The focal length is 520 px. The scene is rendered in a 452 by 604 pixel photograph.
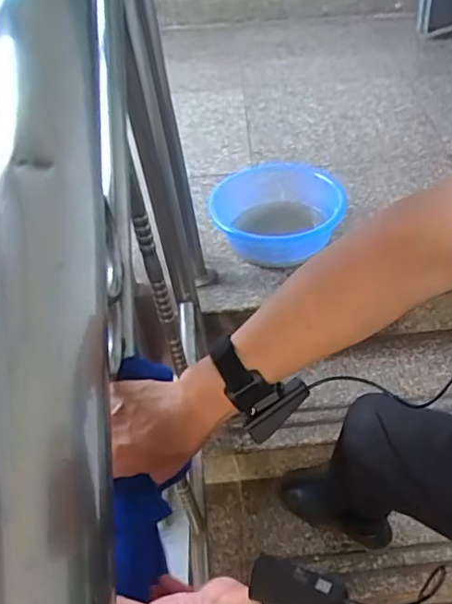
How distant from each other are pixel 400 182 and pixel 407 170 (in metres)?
0.067

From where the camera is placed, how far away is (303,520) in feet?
3.432

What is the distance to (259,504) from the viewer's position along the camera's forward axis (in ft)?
3.633

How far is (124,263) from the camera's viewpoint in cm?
56.3

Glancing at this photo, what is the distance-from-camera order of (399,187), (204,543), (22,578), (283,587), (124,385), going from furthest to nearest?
(399,187) → (204,543) → (22,578) → (124,385) → (283,587)

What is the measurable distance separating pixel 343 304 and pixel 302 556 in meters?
0.783

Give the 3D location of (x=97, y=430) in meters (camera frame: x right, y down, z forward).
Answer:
(-0.157, 0.163, 0.661)

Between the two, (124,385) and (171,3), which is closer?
(124,385)

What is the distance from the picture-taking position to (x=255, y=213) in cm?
138.7

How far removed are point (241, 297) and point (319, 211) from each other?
0.369 metres

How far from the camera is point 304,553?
0.997m

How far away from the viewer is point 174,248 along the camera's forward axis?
1.209m

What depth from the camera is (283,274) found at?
1260 millimetres

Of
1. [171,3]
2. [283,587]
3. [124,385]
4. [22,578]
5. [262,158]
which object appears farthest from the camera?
[171,3]

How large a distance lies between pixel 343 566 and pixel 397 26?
2.114 m

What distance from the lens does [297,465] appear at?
3.665 feet

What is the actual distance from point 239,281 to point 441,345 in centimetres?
50.6

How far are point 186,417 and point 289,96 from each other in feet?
5.589

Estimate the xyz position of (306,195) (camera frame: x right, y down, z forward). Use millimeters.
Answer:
(213, -257, 1387)

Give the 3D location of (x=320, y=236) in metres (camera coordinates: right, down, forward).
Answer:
(0.219, -0.139, 1.214)

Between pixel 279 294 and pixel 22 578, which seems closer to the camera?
pixel 279 294

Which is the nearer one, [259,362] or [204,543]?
[259,362]

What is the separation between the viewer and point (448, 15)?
7.183ft
